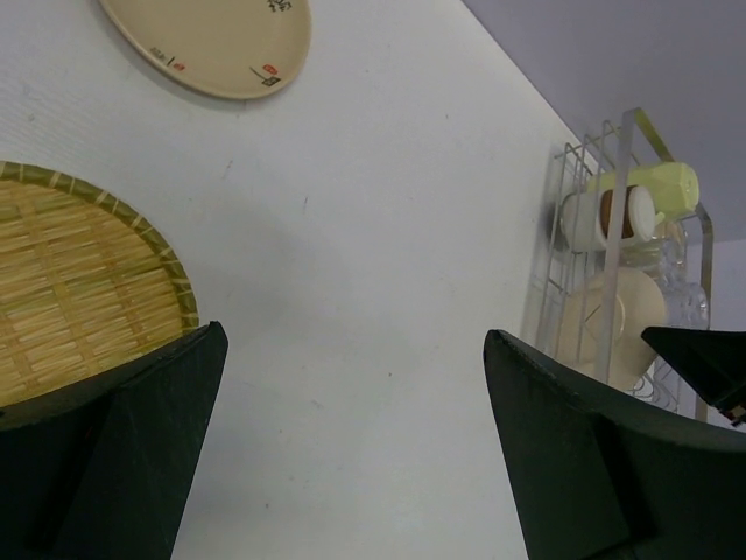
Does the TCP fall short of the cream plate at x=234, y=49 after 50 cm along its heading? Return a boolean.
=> False
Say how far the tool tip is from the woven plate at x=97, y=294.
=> 17.7 cm.
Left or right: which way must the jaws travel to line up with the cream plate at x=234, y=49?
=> Left.
